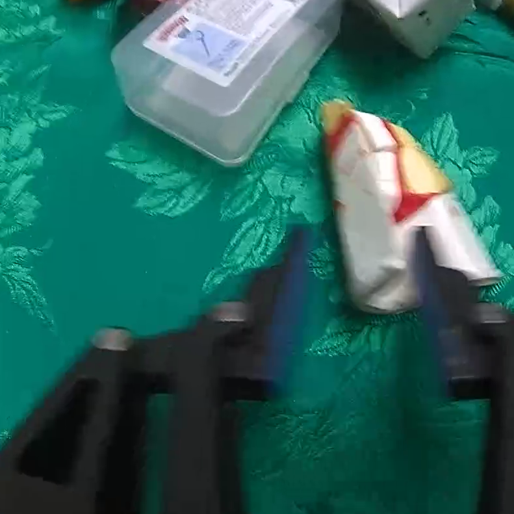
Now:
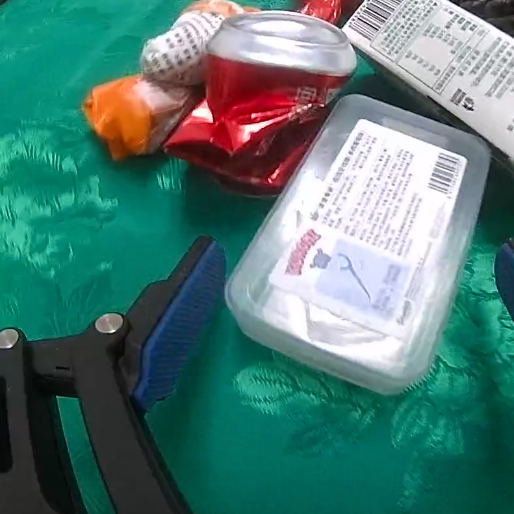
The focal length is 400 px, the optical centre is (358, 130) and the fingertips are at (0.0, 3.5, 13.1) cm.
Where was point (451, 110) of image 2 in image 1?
out of view
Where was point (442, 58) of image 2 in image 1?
out of view
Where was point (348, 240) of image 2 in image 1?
[207, 23]
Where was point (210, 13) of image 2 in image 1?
out of view
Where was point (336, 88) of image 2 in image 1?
out of view
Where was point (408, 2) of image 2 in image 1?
out of view
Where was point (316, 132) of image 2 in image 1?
out of view
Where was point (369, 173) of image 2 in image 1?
out of view
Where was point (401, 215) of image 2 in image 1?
[251, 12]
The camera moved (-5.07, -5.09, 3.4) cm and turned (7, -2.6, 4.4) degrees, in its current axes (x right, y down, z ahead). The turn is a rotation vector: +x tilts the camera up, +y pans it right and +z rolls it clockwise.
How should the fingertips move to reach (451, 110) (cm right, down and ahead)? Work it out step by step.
Match in image 1: out of view, so can't triangulate
Depth ≈ 14.6 cm
Right of the camera = (x − centre x) × depth ÷ focal length = (451 − 358) × 14.6 ÷ 400 = 3.4 cm
Down from the camera = (y − centre y) × depth ÷ focal length = (110 − 130) × 14.6 ÷ 400 = -0.7 cm
From the fingertips = (right, down, depth) − fingertips = (3.4, -0.7, 14.6) − (0.0, 3.5, 13.1) = (3.4, -4.2, 1.5) cm
Between the fingers? no
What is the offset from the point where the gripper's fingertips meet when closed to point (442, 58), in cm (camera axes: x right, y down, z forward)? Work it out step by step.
Match in image 1: out of view, so can't triangulate
Depth ≈ 15.3 cm
Right of the camera = (x − centre x) × depth ÷ focal length = (442 − 358) × 15.3 ÷ 400 = 3.2 cm
Down from the camera = (y − centre y) × depth ÷ focal length = (58 − 130) × 15.3 ÷ 400 = -2.8 cm
From the fingertips = (right, down, depth) − fingertips = (3.2, -2.8, 15.3) − (0.0, 3.5, 13.1) = (3.2, -6.3, 2.2) cm
Between the fingers? no
